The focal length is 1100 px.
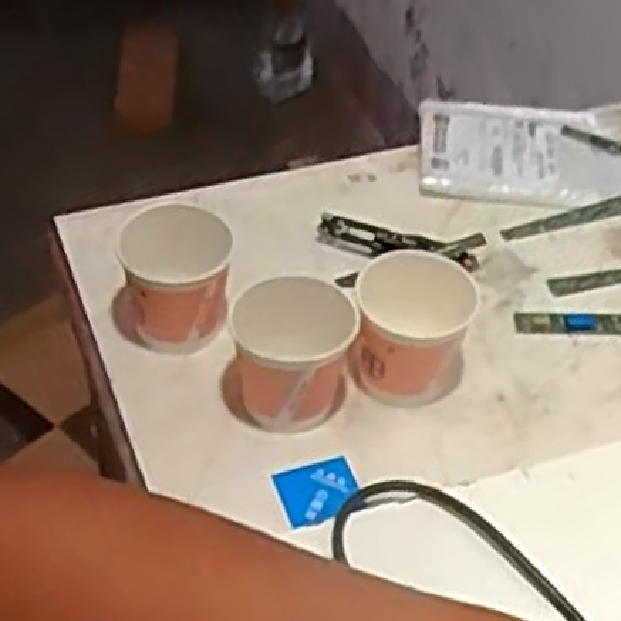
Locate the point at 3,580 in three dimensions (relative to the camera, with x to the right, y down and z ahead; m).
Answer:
(-0.099, 0.087, 0.346)

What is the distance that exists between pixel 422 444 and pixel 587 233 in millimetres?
228

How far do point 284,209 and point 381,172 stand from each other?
78 millimetres

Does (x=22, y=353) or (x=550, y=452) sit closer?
(x=550, y=452)

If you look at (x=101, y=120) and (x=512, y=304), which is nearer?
(x=512, y=304)

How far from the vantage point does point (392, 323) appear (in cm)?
63.5

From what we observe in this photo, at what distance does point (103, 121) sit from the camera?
5.512 feet

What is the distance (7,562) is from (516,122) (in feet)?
1.97

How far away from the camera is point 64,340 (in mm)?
1392

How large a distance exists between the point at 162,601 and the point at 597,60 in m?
0.98

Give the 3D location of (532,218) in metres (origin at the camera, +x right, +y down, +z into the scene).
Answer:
(0.155, -0.064, 0.786)

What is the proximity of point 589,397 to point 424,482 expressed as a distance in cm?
13.8

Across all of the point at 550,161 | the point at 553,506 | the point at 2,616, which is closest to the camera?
the point at 2,616

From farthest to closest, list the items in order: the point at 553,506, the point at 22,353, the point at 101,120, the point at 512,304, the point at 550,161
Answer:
the point at 101,120 > the point at 22,353 > the point at 550,161 > the point at 512,304 > the point at 553,506

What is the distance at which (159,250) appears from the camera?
641 mm

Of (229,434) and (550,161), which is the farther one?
(550,161)

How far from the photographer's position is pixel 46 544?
354 millimetres

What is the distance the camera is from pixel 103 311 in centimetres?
68.6

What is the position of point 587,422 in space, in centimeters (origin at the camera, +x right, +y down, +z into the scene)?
(16.3, 6.7, 65.8)

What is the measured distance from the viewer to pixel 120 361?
2.186 feet

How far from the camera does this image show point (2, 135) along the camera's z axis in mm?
1747

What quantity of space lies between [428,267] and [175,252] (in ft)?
0.48

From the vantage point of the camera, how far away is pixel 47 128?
1716mm
